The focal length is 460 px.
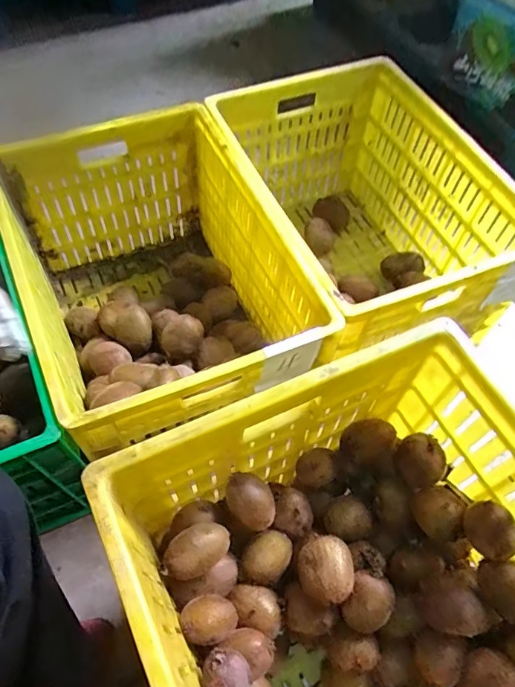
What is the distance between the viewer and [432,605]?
15.71 inches

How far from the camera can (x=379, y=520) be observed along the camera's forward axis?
480 millimetres

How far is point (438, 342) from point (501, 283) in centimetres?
35.0

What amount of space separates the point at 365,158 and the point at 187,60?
84.6 centimetres

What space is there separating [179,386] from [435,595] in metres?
0.33

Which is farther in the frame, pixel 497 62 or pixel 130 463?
pixel 497 62

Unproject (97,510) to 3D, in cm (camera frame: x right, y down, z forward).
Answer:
(-11.9, 12.4, 31.8)

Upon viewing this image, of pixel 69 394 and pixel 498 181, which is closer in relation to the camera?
pixel 69 394

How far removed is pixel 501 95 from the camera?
1.06 m

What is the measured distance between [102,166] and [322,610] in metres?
0.74

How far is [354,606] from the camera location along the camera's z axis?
0.40 m

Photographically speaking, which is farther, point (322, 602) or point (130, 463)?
point (322, 602)

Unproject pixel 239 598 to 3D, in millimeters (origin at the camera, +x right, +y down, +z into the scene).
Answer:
(-19, 263, 430)

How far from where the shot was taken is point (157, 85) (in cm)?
155.4

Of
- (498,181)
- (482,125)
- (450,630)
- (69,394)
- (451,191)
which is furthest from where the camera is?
(482,125)

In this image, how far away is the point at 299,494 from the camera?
0.47 metres

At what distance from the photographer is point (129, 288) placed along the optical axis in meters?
0.89

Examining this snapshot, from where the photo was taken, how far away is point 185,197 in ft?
3.08

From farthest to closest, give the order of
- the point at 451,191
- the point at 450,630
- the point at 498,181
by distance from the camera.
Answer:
the point at 451,191 > the point at 498,181 > the point at 450,630

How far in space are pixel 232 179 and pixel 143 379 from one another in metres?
0.36

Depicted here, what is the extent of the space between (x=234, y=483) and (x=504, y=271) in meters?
0.50

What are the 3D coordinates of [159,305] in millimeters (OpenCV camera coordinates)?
(-172, -58, 812)

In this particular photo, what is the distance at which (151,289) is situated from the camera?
3.007ft
